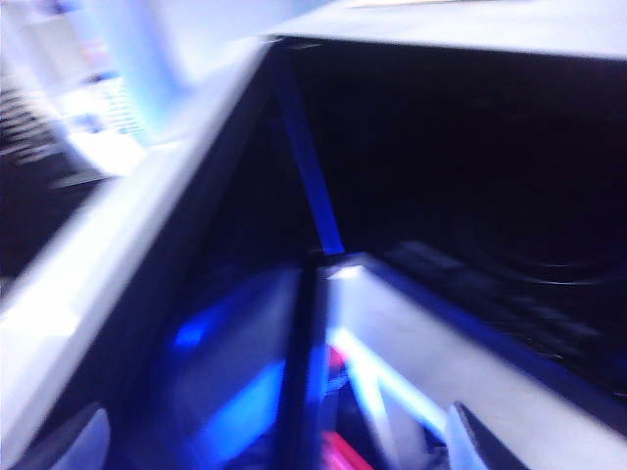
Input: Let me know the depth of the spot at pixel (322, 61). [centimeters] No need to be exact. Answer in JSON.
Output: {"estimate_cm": 32}
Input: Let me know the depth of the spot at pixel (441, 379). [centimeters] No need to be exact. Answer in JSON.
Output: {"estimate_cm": 38}
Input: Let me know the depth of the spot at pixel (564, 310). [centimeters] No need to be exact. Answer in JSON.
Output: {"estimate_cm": 35}
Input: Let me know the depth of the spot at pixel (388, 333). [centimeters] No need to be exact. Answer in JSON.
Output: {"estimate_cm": 44}
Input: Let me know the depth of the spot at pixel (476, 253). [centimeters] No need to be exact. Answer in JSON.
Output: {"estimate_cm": 41}
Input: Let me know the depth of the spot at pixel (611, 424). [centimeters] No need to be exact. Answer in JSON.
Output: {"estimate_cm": 31}
